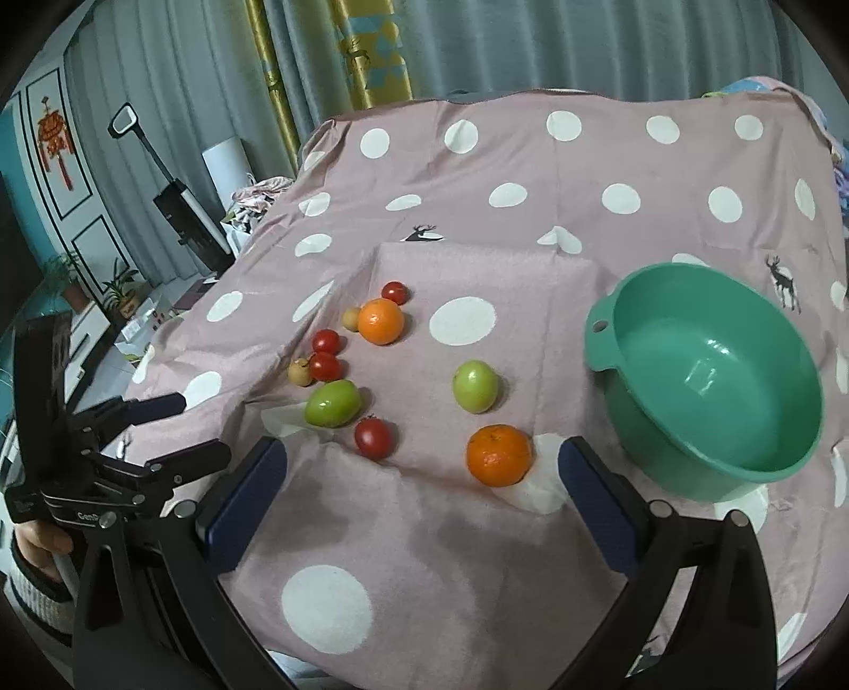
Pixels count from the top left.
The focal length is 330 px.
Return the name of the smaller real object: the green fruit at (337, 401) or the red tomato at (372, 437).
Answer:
The red tomato
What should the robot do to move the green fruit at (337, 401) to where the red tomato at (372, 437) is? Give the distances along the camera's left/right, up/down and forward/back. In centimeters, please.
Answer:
Right by 3.2 cm, then down by 2.3 cm, then back by 2.1 cm
